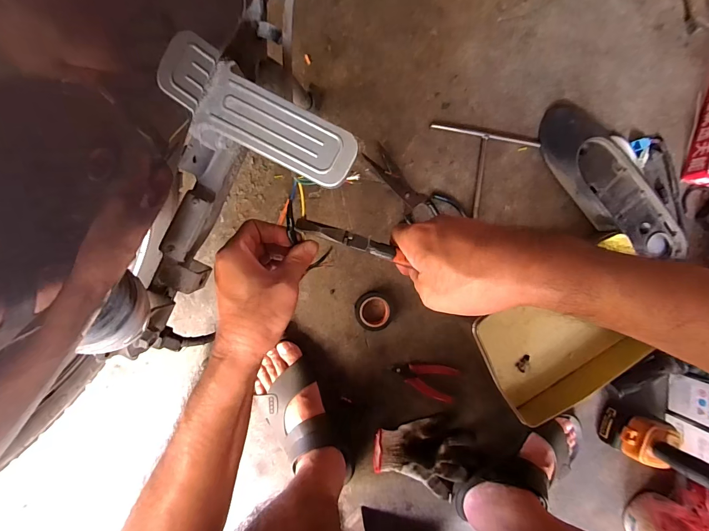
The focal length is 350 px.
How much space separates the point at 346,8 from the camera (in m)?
0.55

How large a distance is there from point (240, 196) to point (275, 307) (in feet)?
1.06

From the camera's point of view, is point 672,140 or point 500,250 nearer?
point 500,250

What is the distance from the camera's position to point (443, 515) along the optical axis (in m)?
0.62

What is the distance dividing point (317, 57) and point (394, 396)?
57.0 centimetres

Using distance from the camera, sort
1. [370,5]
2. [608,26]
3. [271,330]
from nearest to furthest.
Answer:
1. [271,330]
2. [370,5]
3. [608,26]

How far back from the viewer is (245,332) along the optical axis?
27.1 centimetres

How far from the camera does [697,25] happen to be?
633 mm

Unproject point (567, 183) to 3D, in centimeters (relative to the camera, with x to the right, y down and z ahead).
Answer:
(36.2, -14.1, 59.3)

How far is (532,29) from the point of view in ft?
1.98

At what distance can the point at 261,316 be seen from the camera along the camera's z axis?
276 mm

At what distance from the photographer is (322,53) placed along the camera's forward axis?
554 mm

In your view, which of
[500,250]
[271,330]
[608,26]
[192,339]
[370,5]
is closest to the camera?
[500,250]

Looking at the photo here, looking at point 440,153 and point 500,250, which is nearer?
point 500,250

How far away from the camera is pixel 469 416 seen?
2.047 ft

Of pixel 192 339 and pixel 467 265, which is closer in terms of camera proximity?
pixel 467 265

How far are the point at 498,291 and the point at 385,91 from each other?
0.46 m

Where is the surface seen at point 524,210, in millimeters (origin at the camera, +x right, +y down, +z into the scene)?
(299, -97, 611)

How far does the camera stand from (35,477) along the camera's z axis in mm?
565

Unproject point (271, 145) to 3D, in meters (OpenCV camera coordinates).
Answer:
(-0.053, -0.077, 0.223)

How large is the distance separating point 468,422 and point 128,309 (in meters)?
0.60

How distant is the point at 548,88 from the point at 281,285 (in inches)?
23.72

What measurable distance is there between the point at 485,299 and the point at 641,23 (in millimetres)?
761
